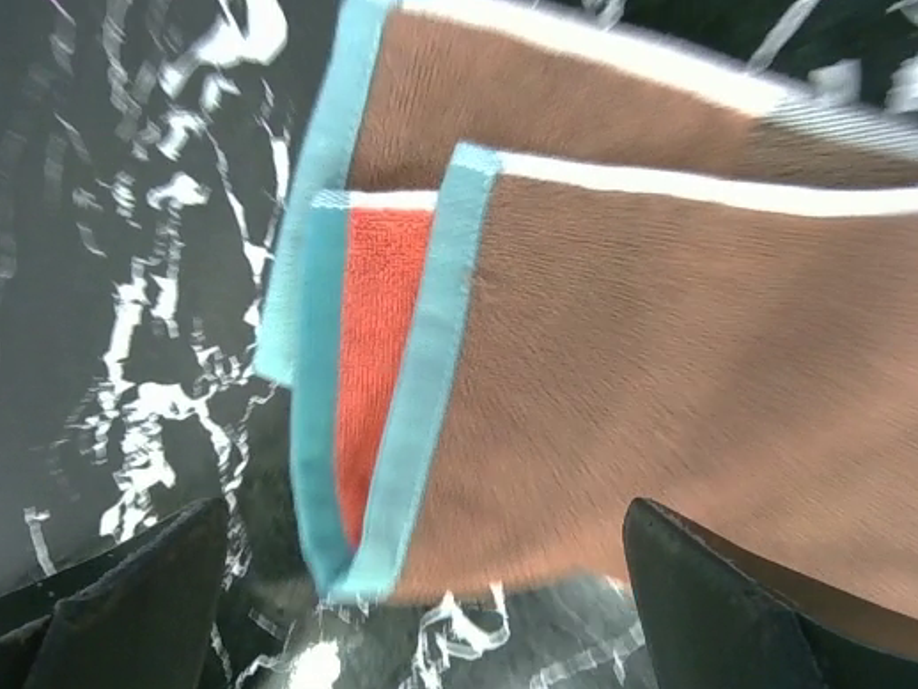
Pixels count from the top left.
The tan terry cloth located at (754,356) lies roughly 0.09 m from the fingertips.
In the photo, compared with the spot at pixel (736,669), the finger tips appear higher.
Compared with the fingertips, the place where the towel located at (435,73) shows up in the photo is higher.
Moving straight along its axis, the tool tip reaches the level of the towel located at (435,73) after 0.11 m.
